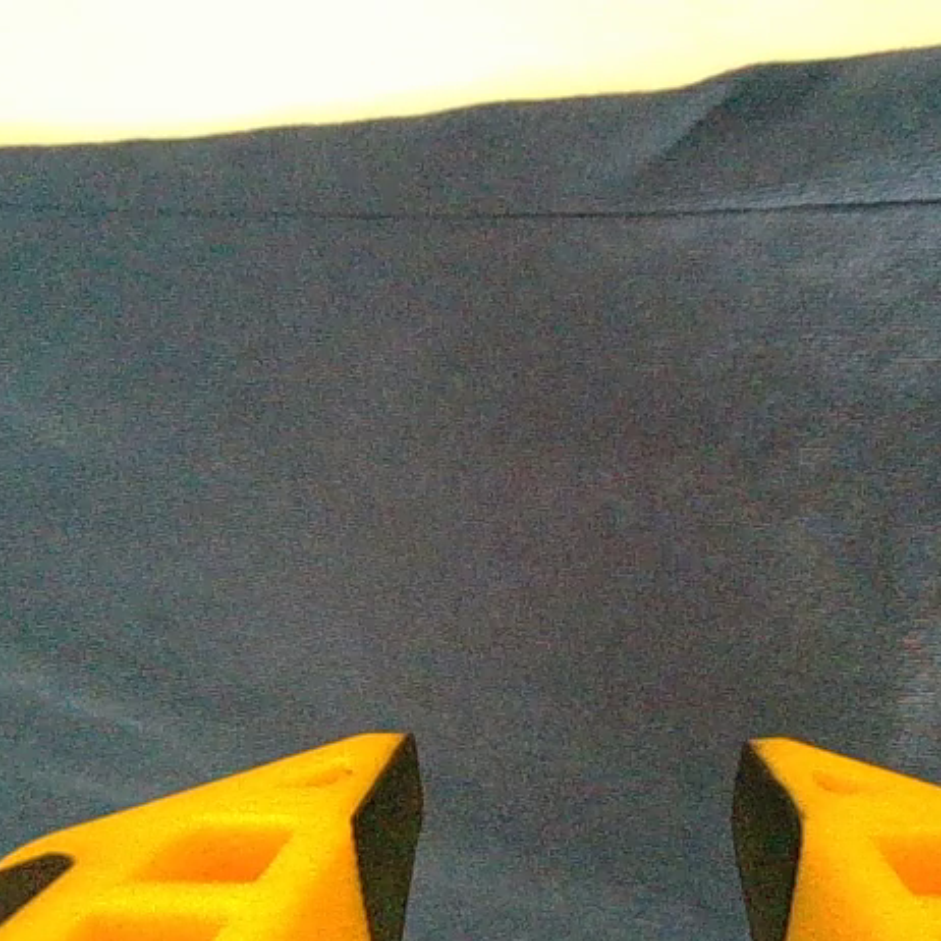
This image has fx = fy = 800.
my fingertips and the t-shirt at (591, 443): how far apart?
Roughly 58 millimeters
